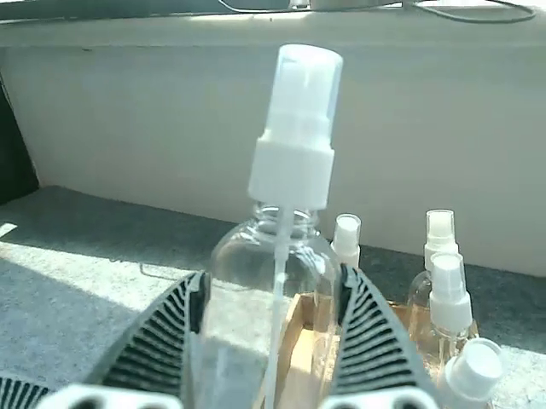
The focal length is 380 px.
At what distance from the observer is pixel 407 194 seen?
17.20 inches

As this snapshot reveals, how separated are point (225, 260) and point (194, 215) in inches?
18.57

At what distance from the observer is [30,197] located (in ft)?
2.172

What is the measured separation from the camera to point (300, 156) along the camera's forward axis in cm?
10.7

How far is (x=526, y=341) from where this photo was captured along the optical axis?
0.342m

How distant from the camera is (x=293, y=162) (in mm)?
107

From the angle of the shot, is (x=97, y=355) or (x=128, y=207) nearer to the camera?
(x=97, y=355)

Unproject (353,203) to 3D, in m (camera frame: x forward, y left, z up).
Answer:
(0.469, -0.087, 0.002)

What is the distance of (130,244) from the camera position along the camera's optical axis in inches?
20.51

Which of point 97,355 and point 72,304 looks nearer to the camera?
point 97,355

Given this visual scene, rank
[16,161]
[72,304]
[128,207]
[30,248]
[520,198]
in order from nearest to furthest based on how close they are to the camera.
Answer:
[520,198] < [72,304] < [30,248] < [128,207] < [16,161]

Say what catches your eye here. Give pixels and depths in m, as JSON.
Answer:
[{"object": "bottle", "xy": [270, 256], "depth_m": 0.115}]

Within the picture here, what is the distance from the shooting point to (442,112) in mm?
384

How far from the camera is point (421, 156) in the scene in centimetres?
41.1

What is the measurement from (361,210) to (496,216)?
0.472ft

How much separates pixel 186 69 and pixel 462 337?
415mm

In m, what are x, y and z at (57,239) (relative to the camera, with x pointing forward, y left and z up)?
(0.540, 0.315, -0.049)

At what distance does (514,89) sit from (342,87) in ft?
0.524
